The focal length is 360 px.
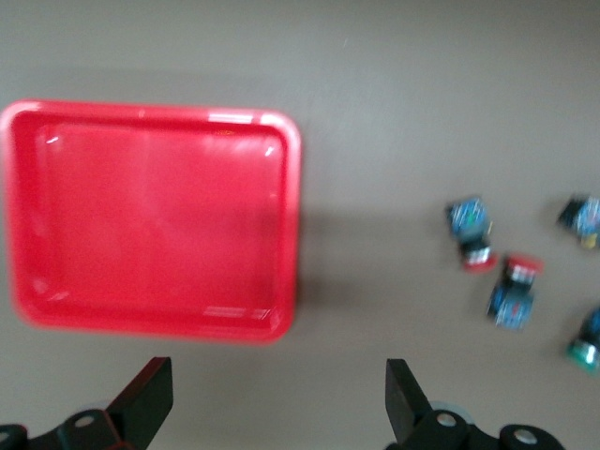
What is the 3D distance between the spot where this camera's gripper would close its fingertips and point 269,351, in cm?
31.5

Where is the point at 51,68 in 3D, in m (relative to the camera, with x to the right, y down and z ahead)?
(-0.289, -0.184, 0.414)

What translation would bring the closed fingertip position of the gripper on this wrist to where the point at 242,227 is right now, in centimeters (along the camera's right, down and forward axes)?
(-6.2, -6.4, 27.2)

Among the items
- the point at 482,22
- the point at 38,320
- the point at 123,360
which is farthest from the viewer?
the point at 123,360

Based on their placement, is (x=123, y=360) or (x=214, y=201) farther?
(x=123, y=360)

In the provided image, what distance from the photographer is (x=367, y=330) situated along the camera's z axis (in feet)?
1.489

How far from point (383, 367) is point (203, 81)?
16.14 inches

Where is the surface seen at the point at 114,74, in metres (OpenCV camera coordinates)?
(-0.215, -0.177, 0.412)

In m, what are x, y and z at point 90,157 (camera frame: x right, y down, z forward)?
(-0.252, -0.085, 0.428)

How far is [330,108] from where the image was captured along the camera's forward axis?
0.410 m

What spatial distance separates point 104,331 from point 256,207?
25.9 cm

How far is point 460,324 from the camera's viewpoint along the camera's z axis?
1.473 feet

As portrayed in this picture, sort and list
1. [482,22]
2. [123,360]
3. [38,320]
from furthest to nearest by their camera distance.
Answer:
[123,360]
[38,320]
[482,22]

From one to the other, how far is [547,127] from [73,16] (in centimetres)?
54.7

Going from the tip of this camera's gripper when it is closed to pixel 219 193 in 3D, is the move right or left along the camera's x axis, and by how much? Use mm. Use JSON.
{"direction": "left", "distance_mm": 88}

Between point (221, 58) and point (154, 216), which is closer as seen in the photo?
point (221, 58)

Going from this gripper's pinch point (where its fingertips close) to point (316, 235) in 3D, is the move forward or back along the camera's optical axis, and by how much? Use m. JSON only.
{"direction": "forward", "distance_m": 0.271}

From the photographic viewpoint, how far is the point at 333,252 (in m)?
0.438

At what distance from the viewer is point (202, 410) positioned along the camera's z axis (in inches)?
18.93

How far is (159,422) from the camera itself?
140 mm

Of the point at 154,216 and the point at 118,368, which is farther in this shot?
the point at 118,368

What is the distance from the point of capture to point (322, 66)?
1.323ft

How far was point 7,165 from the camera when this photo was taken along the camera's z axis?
403mm

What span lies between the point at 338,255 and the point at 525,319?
0.749 ft

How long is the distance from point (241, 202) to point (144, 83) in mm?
174

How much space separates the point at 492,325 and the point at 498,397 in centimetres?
10.0

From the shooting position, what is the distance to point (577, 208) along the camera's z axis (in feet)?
1.309
